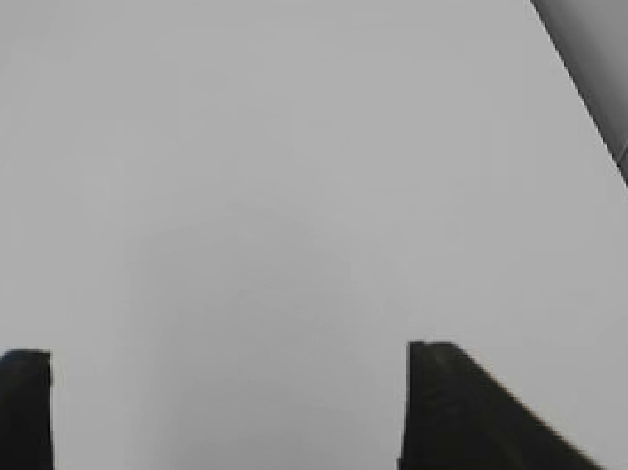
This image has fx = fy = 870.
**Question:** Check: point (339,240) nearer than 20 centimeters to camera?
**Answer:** no

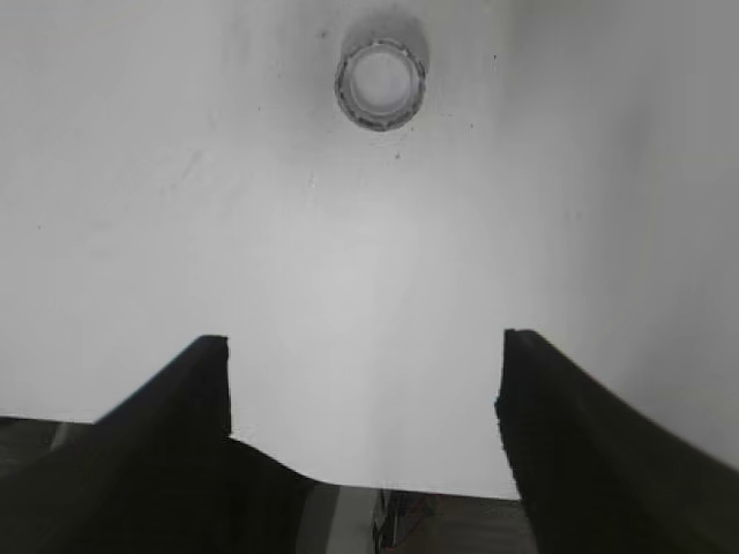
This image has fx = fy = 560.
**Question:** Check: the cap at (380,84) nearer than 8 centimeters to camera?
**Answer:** no

